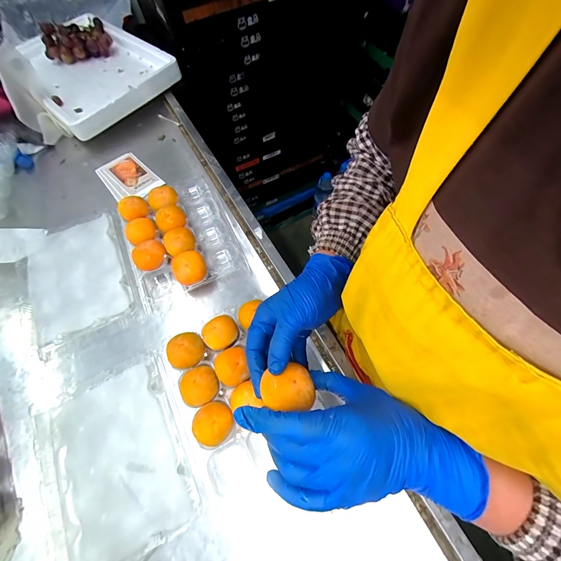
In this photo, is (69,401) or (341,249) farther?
(69,401)

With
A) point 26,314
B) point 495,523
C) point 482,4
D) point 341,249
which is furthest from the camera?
point 26,314

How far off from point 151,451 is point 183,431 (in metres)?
0.053

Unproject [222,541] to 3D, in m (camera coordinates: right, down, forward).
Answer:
(-0.068, 0.306, 0.340)

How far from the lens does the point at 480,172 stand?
0.468 feet

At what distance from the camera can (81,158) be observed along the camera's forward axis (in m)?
0.603

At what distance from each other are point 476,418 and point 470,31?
0.217 m

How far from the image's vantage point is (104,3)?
2.344 ft

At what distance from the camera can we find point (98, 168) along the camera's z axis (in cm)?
57.9

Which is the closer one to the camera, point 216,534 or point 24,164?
point 216,534

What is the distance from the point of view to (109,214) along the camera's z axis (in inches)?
20.36

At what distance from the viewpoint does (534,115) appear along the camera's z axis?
12.5 centimetres

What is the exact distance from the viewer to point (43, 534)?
335 millimetres

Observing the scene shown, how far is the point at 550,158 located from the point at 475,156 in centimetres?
2.9

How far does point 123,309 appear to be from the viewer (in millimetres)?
454

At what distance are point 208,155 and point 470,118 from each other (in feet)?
1.645

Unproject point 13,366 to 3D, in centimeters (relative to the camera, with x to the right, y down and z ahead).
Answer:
(-39.2, 12.6, 42.5)

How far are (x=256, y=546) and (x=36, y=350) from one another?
405mm

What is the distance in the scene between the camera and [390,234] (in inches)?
7.86

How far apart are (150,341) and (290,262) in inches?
41.83

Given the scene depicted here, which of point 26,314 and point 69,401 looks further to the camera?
point 26,314

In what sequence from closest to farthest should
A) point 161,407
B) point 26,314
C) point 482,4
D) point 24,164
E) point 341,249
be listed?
point 482,4 → point 341,249 → point 161,407 → point 26,314 → point 24,164

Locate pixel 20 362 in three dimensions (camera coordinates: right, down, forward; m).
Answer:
(-0.384, 0.122, 0.427)
